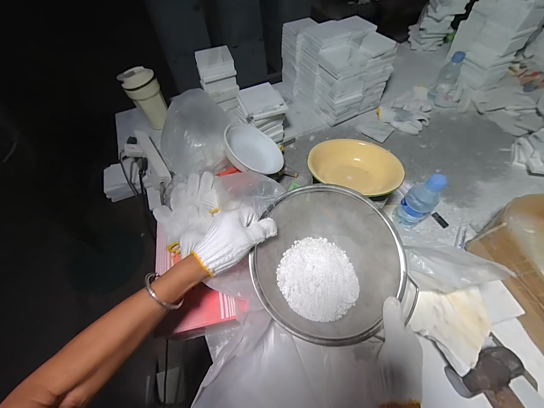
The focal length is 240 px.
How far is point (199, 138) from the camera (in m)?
0.55
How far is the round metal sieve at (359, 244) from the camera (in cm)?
39.5
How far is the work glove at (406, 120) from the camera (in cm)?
78.2
